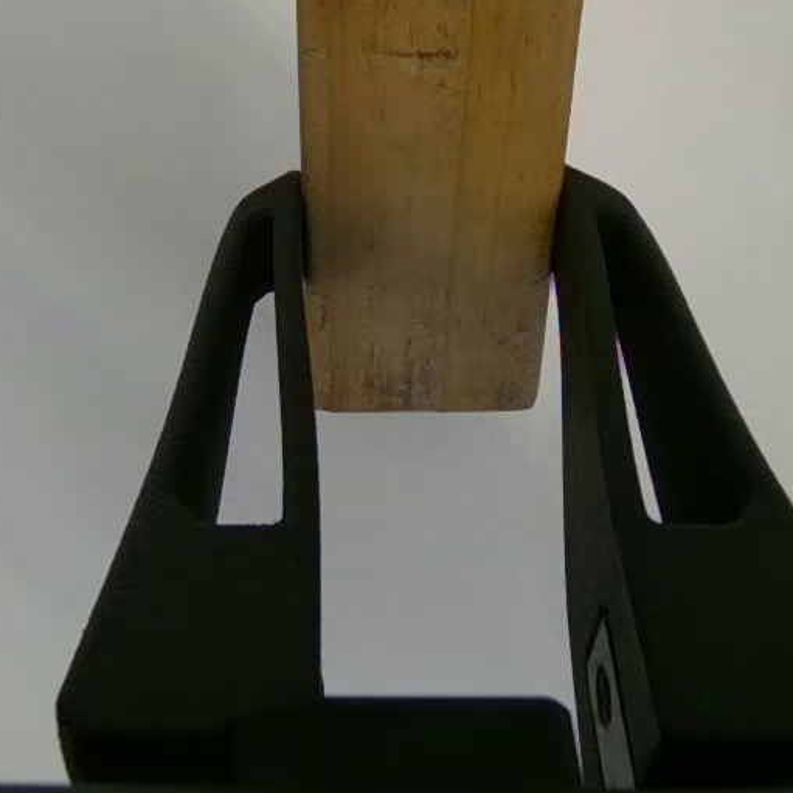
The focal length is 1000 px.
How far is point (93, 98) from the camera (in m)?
0.26
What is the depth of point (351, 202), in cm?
12.4
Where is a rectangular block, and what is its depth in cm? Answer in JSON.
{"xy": [438, 151], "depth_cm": 12.0}
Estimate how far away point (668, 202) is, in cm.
27.7
